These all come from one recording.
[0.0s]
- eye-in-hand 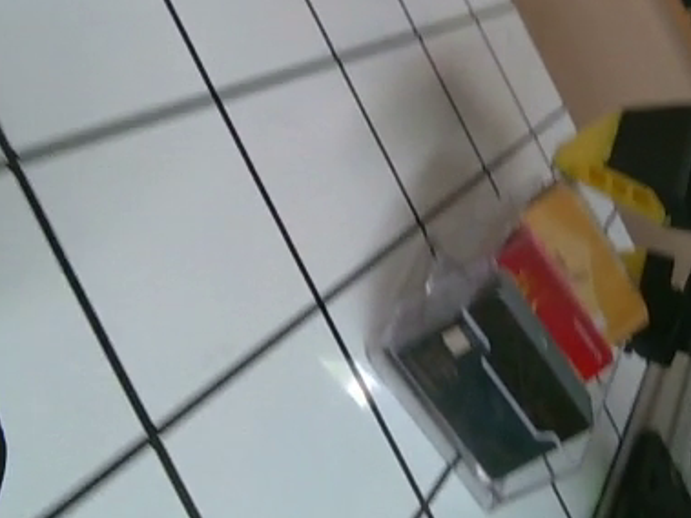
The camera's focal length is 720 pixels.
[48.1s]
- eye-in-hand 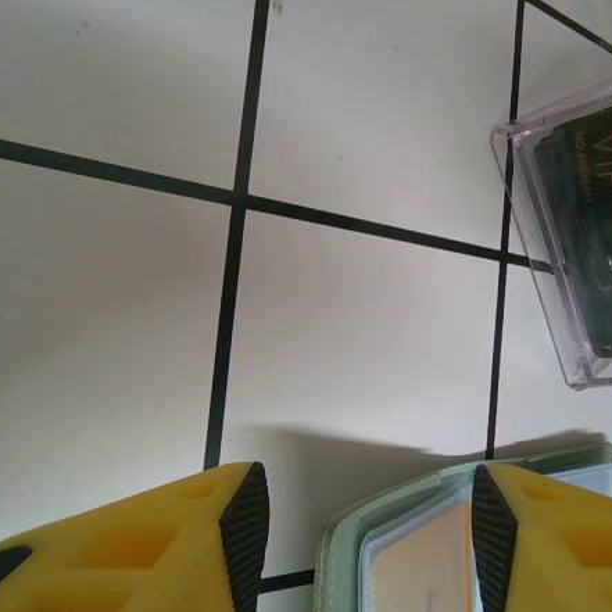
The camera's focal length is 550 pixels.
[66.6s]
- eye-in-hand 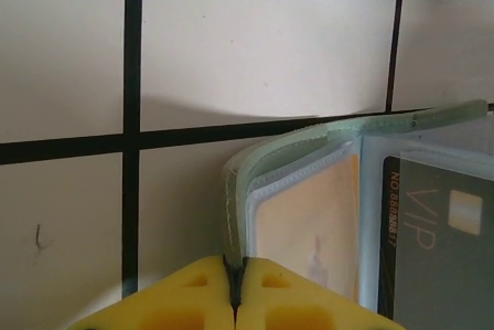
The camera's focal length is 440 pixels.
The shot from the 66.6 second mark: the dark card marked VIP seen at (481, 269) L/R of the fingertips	right
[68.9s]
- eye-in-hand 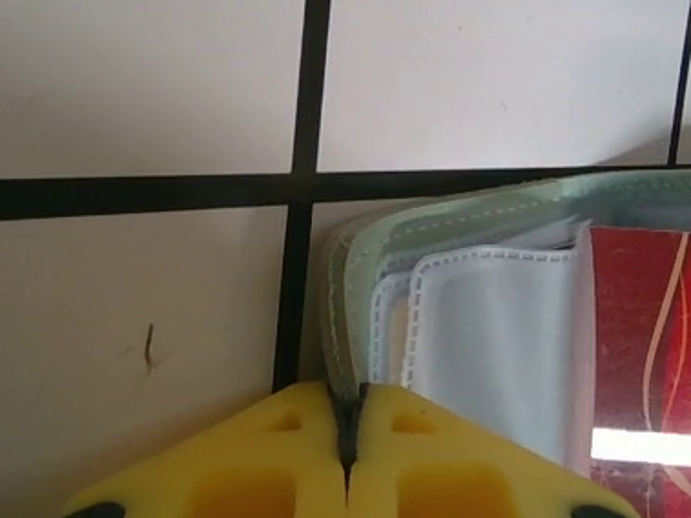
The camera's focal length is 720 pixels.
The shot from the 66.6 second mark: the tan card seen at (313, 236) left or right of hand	right
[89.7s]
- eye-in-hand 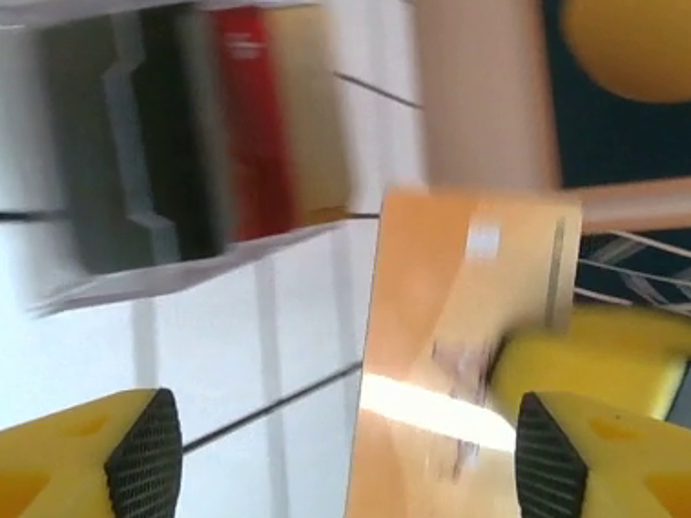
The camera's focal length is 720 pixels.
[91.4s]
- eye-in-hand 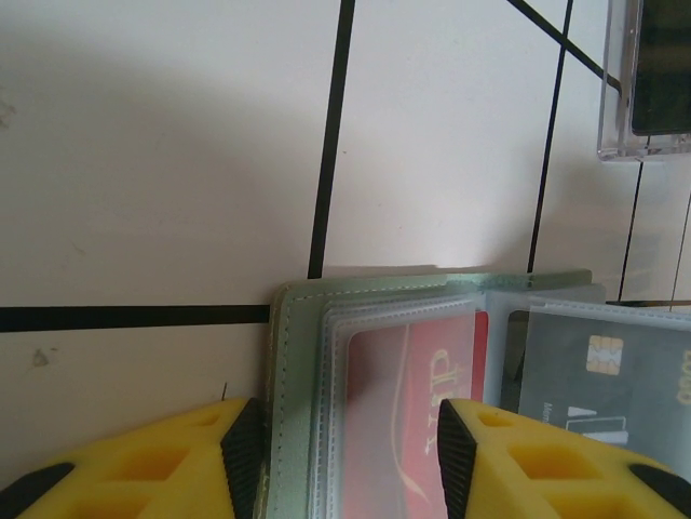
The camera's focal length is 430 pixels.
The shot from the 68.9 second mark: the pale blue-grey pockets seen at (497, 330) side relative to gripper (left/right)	right
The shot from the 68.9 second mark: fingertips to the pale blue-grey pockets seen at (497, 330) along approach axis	0.7 inches
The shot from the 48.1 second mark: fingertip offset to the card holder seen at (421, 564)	0.7 inches right, 3.2 inches down, 1.8 inches forward
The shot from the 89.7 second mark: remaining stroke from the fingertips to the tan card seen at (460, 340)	2.5 inches
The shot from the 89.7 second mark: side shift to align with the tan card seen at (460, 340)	1.0 inches right
